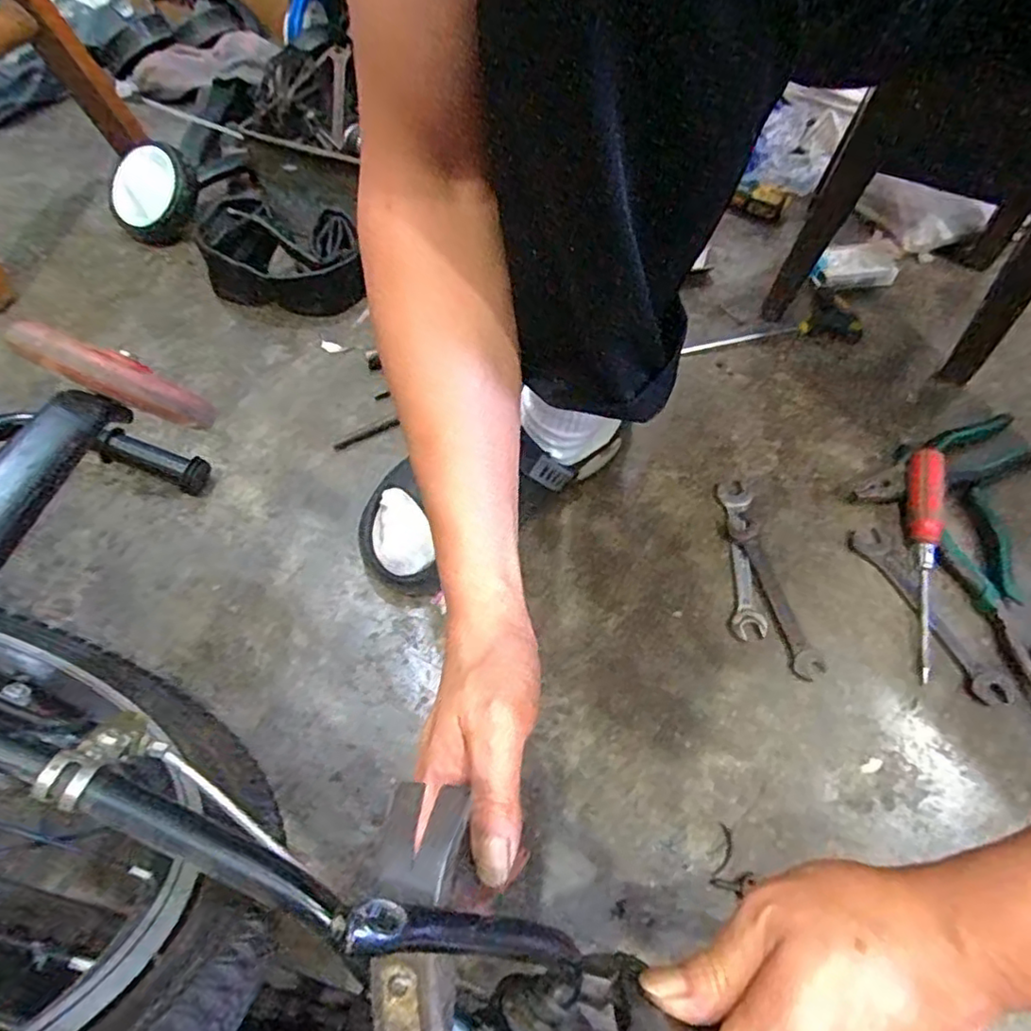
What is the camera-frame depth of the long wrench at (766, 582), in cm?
52.8
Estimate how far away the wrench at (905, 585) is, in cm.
50.9
